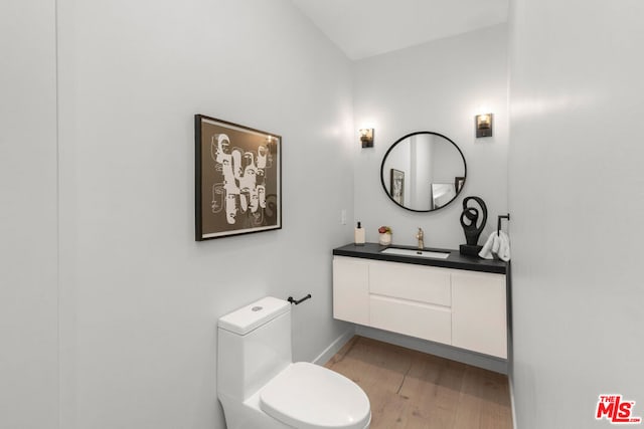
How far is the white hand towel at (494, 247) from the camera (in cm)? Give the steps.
Endpoints: (478, 253), (510, 253)
Real size ≈ 22.3 cm
Size in the image = 510 − 478 = 32 px
Focal length ≈ 300 px
Distance from the camera = focal length × real size / size in the image = 300 × 22.3 / 32 = 209.1 cm
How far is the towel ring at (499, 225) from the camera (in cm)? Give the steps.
Endpoints: (500, 214), (499, 234)
Real size ≈ 14.1 cm
Size in the image = √((500 − 499)² + (234 − 214)²) = 20 px
Distance from the camera = focal length × real size / size in the image = 300 × 14.1 / 20 = 211.5 cm
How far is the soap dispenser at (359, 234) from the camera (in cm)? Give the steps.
Endpoints: (359, 221), (359, 244)
Real size ≈ 21.4 cm
Size in the image = 244 − 221 = 23 px
Distance from the camera = focal length × real size / size in the image = 300 × 21.4 / 23 = 279.1 cm
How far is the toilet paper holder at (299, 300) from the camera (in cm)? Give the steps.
Endpoints: (286, 300), (311, 297)
Real size ≈ 17.0 cm
Size in the image = √((311 − 286)² + (300 − 297)²) = 25 px
Distance from the camera = focal length × real size / size in the image = 300 × 17.0 / 25 = 204.0 cm
